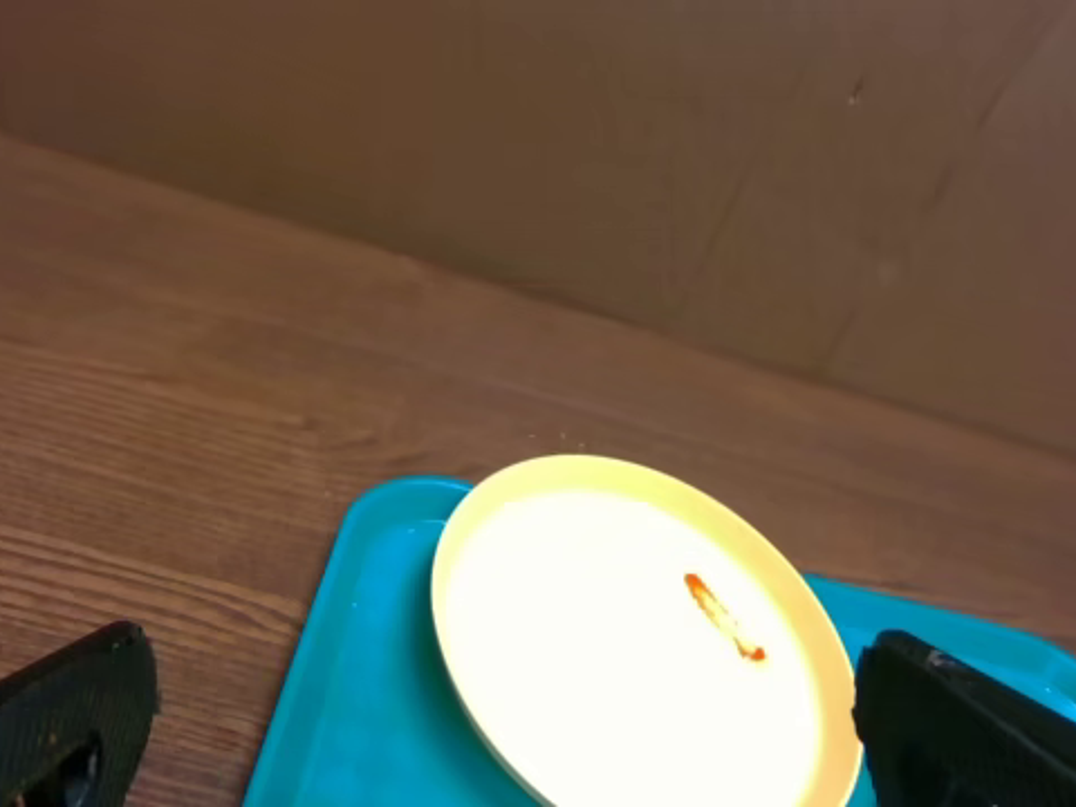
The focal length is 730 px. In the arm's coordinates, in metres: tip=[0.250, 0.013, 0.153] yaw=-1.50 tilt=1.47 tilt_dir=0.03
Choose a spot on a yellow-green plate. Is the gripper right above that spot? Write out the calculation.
Yellow-green plate: at (639, 653)
Going straight down, the gripper lands: below the image
Gap right in the image: about 0.108 m
Gap up in the image: about 0.143 m
Image right, in the arm's axes = (cos(yaw), sin(yaw)) = (cos(-1.50), sin(-1.50)) = (0.071, -0.997)
Image up, in the arm's axes = (-sin(yaw), cos(yaw)) = (0.997, 0.071)
Move = gap right * image right + gap up * image up = 0.108 * (0.071, -0.997) + 0.143 * (0.997, 0.071) = (0.150, -0.098) m
Goal = tip + move = (0.250, 0.013) + (0.150, -0.098) = (0.400, -0.085) m
Length of the move = sqrt(0.150^2 + (-0.098)^2) = 0.179 m
Lined up (within 0.02 m)? 0.179 >= 0.02, so no
